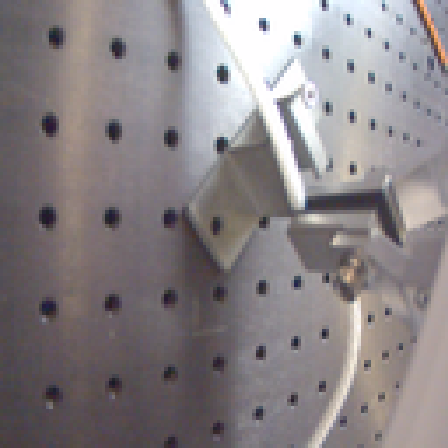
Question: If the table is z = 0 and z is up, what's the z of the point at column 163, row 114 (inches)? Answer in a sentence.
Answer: Measured up from the table, the point at column 163, row 114 is at 0.0 inches.

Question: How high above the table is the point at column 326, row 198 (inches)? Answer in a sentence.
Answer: The point at column 326, row 198 is 1.8 inches above the table.

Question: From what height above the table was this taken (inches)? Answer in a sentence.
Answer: The lens's height over the table is 5.2 inches.

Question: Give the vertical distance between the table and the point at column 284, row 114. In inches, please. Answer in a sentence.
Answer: Relative to the table, the height of the point at column 284, row 114 is 0.9 inches.

